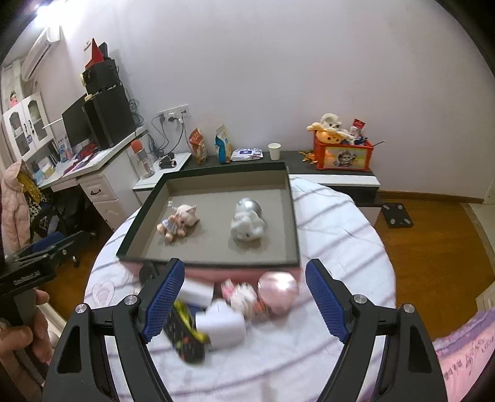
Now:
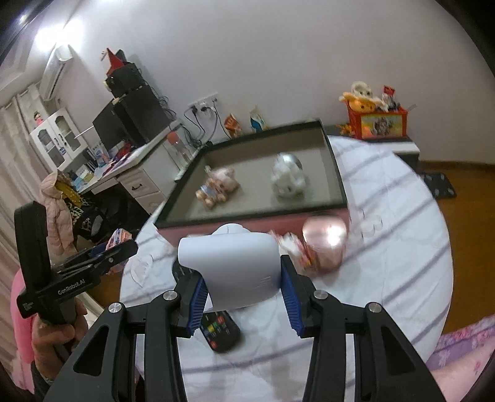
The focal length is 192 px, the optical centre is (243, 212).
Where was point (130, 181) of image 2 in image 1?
[90, 185]
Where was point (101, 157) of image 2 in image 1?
[64, 152]
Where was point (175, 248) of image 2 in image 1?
[135, 279]
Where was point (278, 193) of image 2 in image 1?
[236, 237]
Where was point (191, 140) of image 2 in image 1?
[154, 148]
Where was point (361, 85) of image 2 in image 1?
[332, 117]
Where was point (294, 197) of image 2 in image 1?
[252, 242]
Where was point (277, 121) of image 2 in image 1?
[242, 140]
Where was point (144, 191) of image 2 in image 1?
[102, 197]
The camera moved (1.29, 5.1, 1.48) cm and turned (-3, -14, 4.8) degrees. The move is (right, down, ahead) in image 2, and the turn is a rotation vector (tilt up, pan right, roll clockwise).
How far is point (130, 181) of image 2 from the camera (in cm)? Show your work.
Same point in image 1: (90, 185)
Lens distortion: too large to triangulate
Estimated depth: about 106.2 cm
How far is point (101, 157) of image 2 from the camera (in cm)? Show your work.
Same point in image 1: (64, 152)
Lens distortion: too large to triangulate
Estimated depth: about 165.5 cm
